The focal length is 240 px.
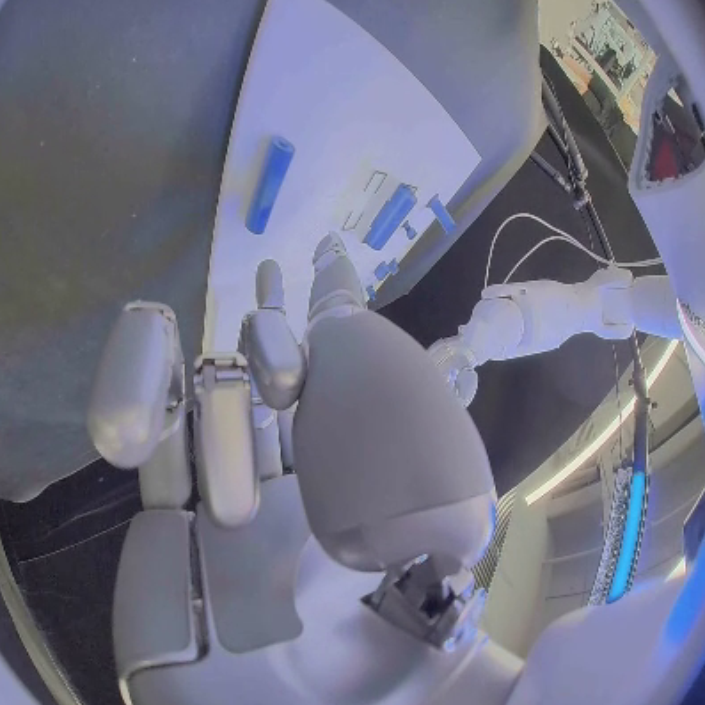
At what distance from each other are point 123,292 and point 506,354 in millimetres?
505

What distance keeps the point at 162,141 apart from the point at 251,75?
1.83 inches

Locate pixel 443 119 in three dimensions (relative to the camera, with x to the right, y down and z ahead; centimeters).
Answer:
(9.1, -17.0, 17.5)

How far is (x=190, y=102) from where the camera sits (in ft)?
0.207

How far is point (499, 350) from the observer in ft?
1.255

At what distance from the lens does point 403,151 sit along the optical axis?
181mm

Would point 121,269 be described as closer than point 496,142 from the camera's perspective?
Yes

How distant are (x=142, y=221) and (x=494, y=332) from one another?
45.9cm

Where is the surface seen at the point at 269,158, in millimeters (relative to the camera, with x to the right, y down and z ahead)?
(-41, -80, 102)

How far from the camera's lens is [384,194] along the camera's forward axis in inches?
7.61

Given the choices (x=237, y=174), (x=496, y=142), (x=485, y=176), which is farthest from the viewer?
(x=485, y=176)

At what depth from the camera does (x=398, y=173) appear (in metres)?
0.202

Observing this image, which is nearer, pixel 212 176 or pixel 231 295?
pixel 212 176

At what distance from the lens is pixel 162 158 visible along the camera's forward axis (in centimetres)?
7.2

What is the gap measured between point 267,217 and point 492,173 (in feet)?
1.635

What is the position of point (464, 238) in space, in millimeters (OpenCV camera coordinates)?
(381, -294, 725)

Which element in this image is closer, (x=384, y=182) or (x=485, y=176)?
(x=384, y=182)

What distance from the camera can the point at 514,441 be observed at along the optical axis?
0.963 meters

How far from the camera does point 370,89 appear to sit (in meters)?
0.112

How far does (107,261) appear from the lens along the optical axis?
3.26 inches

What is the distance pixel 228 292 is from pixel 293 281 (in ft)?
0.256

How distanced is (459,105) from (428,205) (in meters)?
0.126

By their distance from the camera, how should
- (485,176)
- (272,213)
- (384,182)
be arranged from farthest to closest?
(485,176) > (384,182) > (272,213)
